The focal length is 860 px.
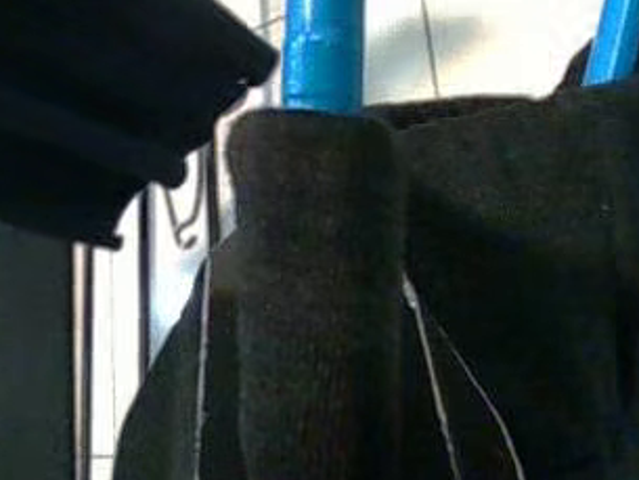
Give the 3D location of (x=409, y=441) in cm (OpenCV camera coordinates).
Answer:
(0.7, 1.5, 7.0)

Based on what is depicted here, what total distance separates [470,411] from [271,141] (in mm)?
27

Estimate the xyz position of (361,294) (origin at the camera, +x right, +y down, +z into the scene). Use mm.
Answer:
(3, 4, 66)

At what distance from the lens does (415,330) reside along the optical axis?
78mm

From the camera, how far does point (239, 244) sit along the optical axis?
0.231 feet

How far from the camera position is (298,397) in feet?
0.212

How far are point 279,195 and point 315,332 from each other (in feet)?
0.036

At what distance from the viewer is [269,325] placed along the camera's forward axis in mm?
67

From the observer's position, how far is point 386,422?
0.066 m

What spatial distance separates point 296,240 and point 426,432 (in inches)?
0.71

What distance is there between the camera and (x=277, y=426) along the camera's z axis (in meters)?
0.065

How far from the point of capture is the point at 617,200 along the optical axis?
138 millimetres

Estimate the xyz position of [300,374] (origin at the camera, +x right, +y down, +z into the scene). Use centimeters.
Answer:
(-0.2, 1.0, 6.5)

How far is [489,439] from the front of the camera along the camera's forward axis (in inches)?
2.86

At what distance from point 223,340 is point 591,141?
84 mm

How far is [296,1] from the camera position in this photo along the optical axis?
0.081 meters
